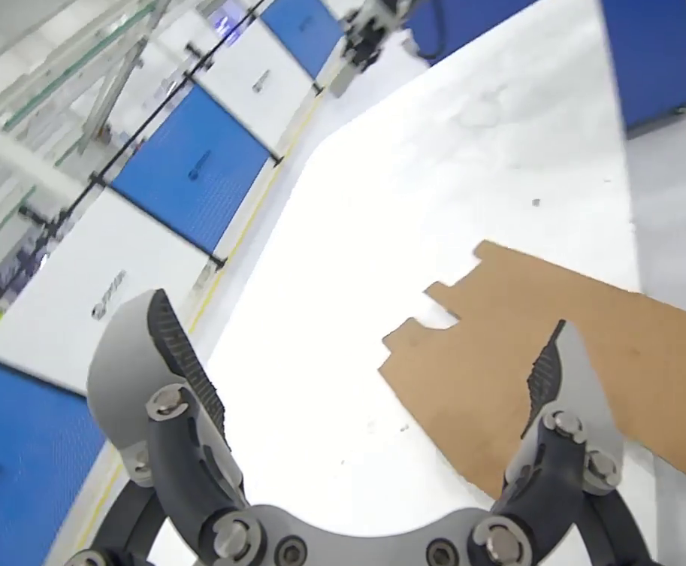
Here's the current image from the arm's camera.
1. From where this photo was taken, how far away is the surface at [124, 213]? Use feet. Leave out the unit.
9.0
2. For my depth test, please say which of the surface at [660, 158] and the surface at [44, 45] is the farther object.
surface at [44, 45]
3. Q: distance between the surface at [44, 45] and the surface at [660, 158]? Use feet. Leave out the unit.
24.3
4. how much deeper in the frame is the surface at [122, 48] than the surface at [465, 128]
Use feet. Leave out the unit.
18.2
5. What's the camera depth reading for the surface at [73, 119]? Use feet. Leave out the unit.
18.0
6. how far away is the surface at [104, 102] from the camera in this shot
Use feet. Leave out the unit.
18.9
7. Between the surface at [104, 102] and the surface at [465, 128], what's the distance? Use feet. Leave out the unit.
23.2
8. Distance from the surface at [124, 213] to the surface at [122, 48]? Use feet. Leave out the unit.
16.5
